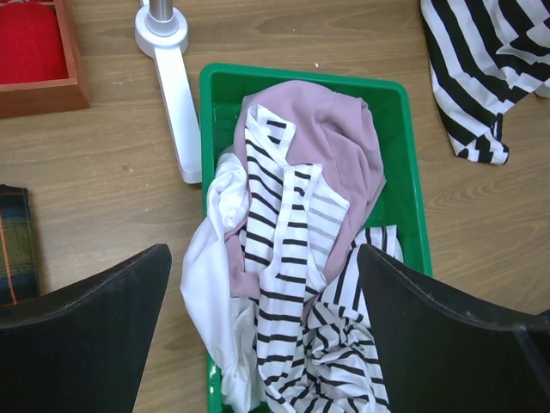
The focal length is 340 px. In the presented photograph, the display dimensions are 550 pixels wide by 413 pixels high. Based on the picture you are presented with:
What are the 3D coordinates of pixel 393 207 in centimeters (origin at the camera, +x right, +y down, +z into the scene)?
(14.4, -0.3, 41.8)

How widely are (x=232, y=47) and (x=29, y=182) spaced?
27.9 cm

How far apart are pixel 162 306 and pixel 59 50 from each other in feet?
0.905

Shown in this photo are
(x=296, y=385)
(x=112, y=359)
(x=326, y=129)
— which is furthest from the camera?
(x=326, y=129)

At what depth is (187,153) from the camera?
1.192 feet

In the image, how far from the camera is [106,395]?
9.6cm

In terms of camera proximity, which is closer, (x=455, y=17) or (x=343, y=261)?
(x=343, y=261)

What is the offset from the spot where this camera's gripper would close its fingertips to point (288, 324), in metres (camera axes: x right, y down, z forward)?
(0.017, 0.088, 0.166)

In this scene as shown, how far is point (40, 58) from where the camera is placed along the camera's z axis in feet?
1.052

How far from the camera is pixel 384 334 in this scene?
4.59 inches

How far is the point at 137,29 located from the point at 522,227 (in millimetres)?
585

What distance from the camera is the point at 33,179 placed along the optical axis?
33.9cm

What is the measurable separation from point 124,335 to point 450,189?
479mm

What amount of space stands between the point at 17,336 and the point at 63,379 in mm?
20

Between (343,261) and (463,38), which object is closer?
(343,261)

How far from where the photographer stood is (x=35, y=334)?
0.223 feet

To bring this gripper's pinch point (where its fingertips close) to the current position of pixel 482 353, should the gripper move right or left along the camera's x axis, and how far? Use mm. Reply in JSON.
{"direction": "right", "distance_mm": 44}

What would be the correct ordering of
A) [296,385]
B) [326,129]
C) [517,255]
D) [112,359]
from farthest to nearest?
1. [517,255]
2. [326,129]
3. [296,385]
4. [112,359]

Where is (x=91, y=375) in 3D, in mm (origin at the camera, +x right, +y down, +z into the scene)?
(-49, 44, 88)

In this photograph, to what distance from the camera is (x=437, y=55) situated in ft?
1.636

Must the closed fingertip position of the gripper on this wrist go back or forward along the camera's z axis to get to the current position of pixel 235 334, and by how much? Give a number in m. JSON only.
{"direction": "forward", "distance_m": 0.135}

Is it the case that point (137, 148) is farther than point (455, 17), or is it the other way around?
point (455, 17)

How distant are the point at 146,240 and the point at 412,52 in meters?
0.462

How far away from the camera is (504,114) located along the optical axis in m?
0.534

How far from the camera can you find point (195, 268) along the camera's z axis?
0.909 ft

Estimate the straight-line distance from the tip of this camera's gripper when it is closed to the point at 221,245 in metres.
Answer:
0.139

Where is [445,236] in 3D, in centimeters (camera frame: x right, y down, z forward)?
(23.1, 3.5, 46.0)
